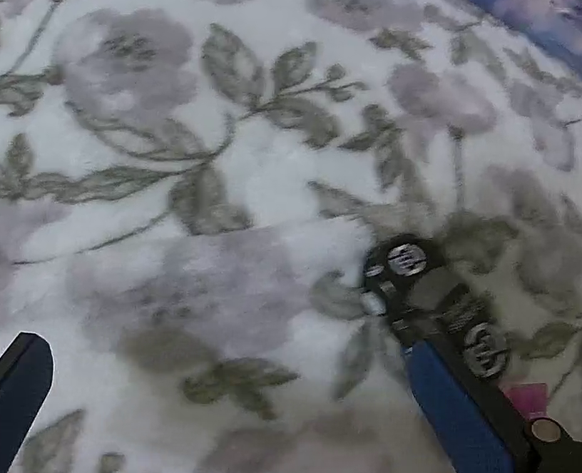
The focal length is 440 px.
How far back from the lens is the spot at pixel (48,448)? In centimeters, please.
Close to 11.5 centimeters.
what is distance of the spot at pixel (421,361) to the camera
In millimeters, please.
Its depth is about 112 millimeters.
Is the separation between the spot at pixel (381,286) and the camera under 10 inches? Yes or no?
yes
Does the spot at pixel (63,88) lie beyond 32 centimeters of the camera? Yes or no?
no
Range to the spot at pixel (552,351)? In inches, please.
That's 7.0 inches.
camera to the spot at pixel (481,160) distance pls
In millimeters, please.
Estimated at 202 millimeters.
